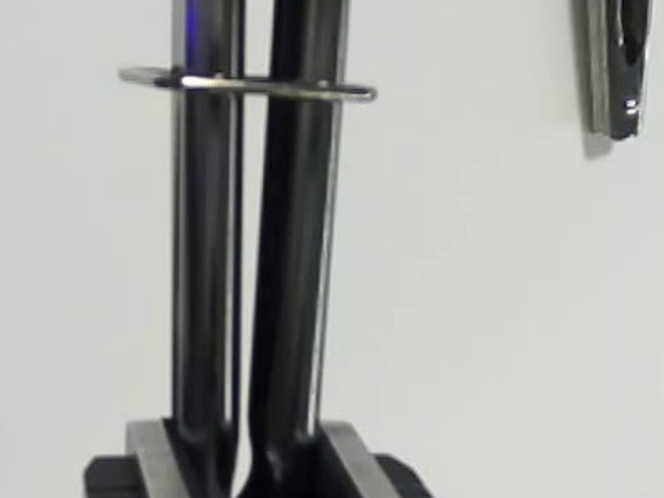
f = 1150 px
Let me know the depth of point column 67, row 195. Report lengths in inches. Answer: about 16.6 inches
Looking at this photo, what's the depth of point column 155, row 404, in inches? Answer: about 18.1 inches
Find the distance between point column 290, row 217 and the camera. Report lengths in inches. Answer: about 6.4 inches
Need depth of point column 46, row 168 from the camera. Report lengths in inches. Answer: about 16.3 inches
Which is the more distant of point column 19, row 140 and point column 450, row 270? Answer: point column 450, row 270
What's the straight distance from point column 46, row 168 over to point column 155, row 404, in inches? Answer: about 4.3 inches
Quick one: depth of point column 450, row 423, in inches? Answer: about 21.4 inches
